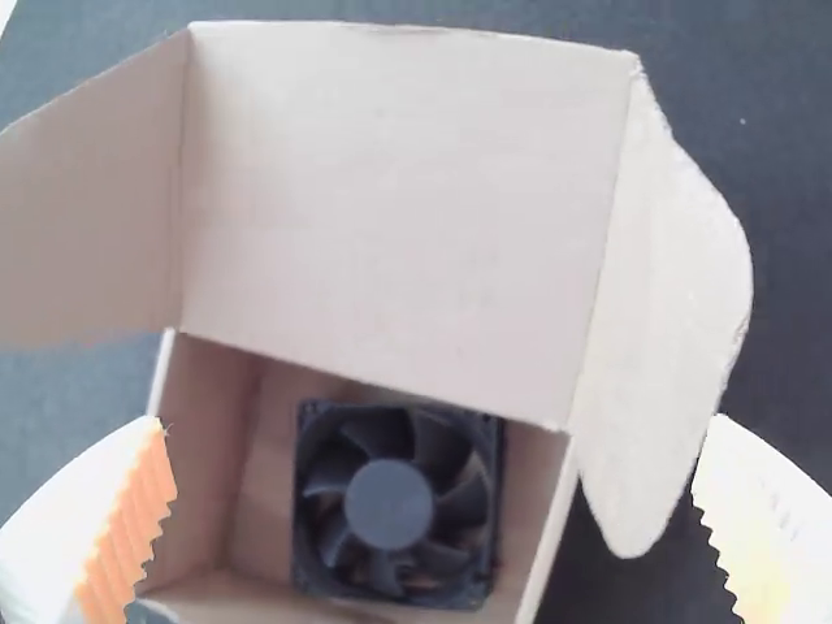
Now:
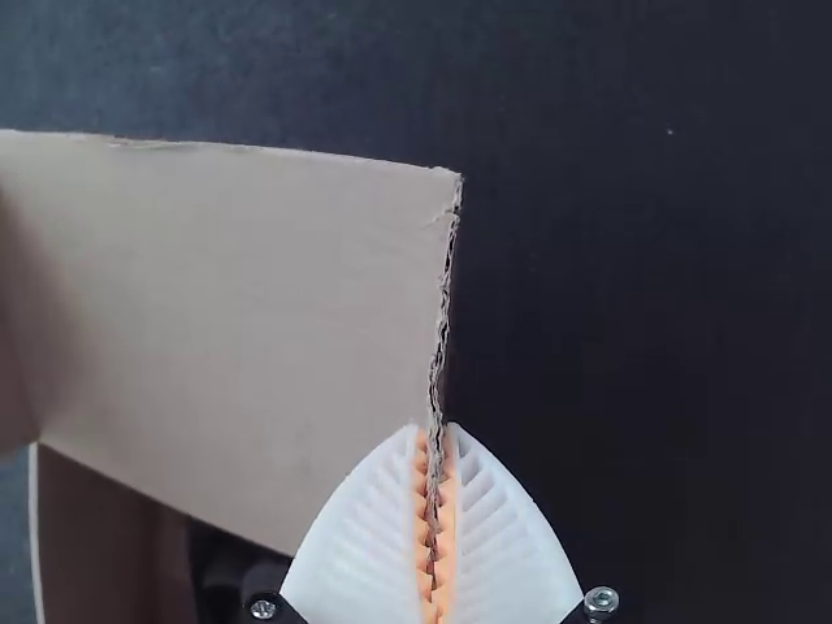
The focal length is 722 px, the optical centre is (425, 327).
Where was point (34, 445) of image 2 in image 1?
[172, 330]
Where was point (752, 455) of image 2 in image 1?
[797, 384]
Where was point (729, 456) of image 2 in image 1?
[780, 383]
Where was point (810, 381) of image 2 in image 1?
out of view
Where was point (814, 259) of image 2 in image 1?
out of view
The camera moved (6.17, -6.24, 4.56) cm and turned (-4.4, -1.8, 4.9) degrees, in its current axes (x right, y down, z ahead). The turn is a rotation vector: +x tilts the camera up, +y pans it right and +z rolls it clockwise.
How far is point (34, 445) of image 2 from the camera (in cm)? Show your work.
Match in image 1: (172, 330)
Lens distortion: too large to triangulate
Depth ≈ 25.1 cm
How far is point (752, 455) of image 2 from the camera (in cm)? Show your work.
Match in image 1: (797, 384)
Lens distortion: too large to triangulate
Depth ≈ 25.4 cm
